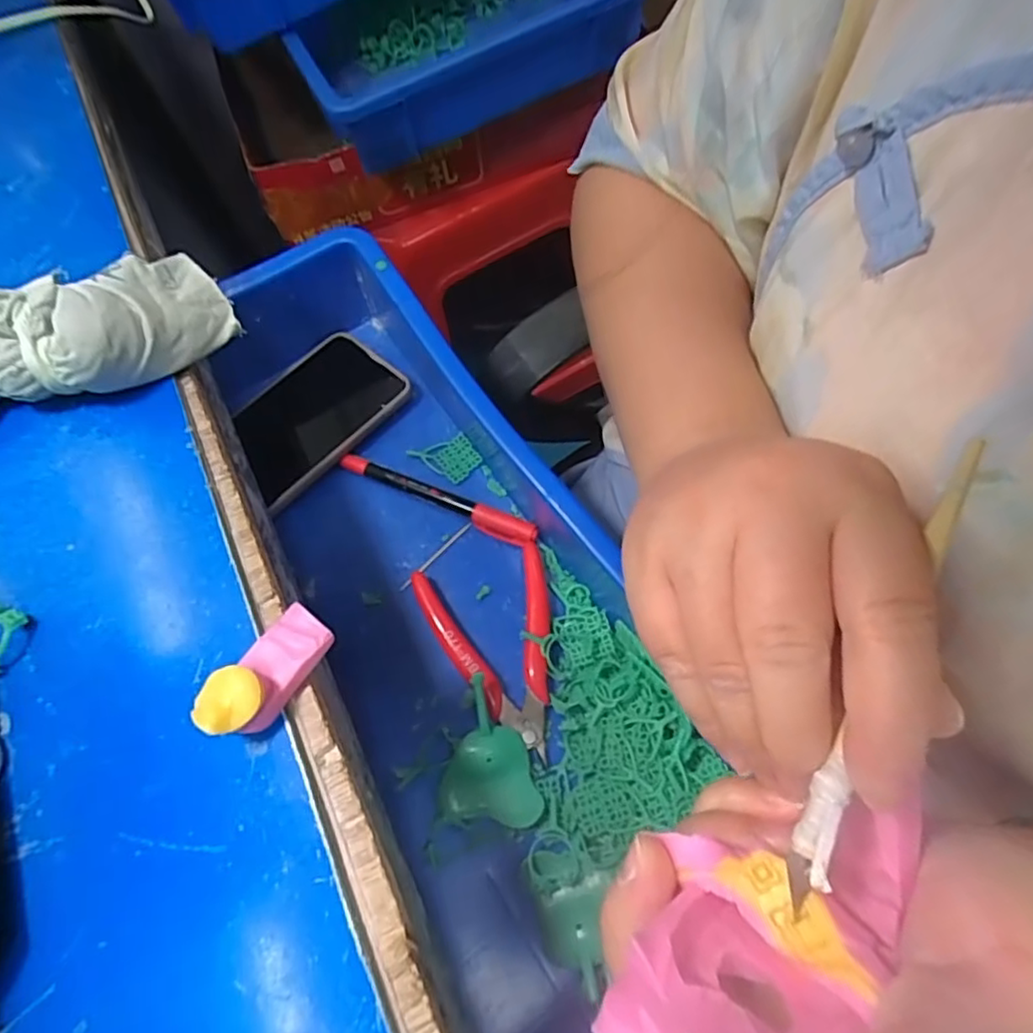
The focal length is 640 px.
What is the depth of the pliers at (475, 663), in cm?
35.7
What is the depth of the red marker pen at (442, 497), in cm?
39.7
